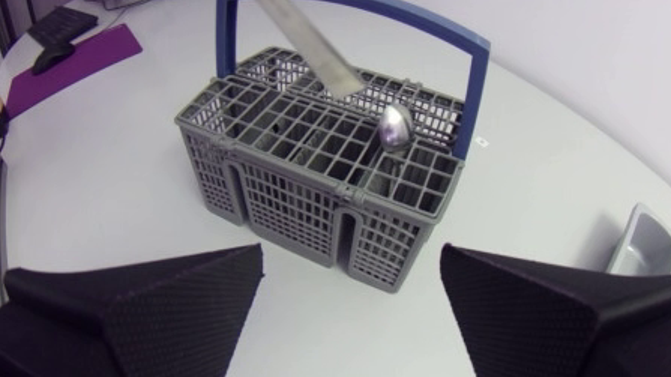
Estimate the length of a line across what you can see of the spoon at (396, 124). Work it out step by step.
True size: about 3.2 cm
Opposite edges: (396, 104), (396, 150)
Apparent size = 150 - 104 = 46 px
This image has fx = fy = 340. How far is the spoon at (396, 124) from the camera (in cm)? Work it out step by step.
Distance from the camera = focal length * true size / apparent size = 340 * 3.2 / 46 = 23.7 cm
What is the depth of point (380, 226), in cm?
23.0
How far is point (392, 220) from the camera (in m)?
0.22
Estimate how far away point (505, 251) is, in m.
0.33
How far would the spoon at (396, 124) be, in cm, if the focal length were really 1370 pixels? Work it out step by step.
Distance from the camera = focal length * true size / apparent size = 1370 * 3.2 / 46 = 95.3 cm
